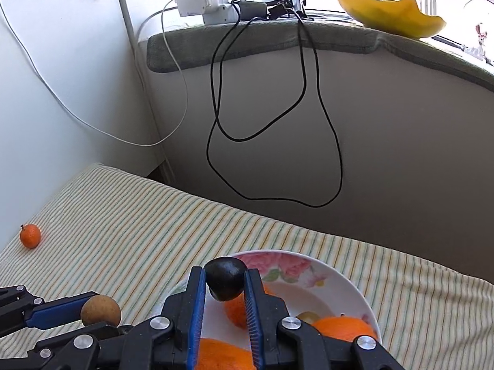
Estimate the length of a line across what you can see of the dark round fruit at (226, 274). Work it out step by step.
True size ≈ 2.2 cm
Endpoints: (221, 256), (233, 298)
Size in the image = √((233 − 221)² + (298 − 256)²) = 44 px
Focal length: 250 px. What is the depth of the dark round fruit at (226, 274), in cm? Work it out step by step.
Distance from the camera = focal length × true size ÷ size in the image = 250 × 2.2 ÷ 44 = 12.5 cm
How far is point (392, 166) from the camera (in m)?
0.33
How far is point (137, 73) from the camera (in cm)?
46.7
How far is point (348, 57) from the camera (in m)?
0.26
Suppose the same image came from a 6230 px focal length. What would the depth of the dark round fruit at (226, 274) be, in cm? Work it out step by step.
Distance from the camera = focal length × true size ÷ size in the image = 6230 × 2.2 ÷ 44 = 311.5 cm
